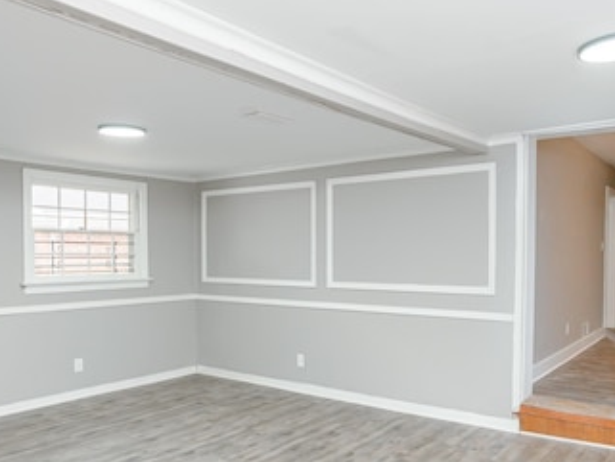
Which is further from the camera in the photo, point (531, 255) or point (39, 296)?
point (39, 296)

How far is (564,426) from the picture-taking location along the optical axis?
12.9 ft

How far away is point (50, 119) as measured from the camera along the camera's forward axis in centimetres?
372

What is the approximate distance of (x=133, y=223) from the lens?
6.05m

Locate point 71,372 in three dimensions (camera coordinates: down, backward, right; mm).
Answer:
(1351, -5361, -2220)

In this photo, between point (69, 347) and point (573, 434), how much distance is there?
446cm

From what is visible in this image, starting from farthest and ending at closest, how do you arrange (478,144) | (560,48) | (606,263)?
(606,263) → (478,144) → (560,48)

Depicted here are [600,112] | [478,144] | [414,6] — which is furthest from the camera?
[478,144]

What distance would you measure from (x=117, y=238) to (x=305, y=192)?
2072 millimetres

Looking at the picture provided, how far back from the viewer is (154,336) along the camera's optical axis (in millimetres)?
6078

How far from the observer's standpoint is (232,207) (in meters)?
6.21

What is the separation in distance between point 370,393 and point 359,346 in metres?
0.44

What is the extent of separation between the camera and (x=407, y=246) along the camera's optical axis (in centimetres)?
483

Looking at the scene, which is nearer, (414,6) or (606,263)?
(414,6)

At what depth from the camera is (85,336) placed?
18.0ft

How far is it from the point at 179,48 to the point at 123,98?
48.7 inches

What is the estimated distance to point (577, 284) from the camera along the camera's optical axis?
6.18 metres

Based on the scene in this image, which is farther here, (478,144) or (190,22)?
(478,144)

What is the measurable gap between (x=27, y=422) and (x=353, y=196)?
3.37 metres

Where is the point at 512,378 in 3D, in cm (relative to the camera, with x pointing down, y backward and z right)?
(116, -421, 162)

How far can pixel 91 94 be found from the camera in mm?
3126

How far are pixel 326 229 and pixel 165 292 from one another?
2084 mm

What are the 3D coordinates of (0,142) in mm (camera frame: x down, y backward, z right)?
(-684, -4501, -2380)
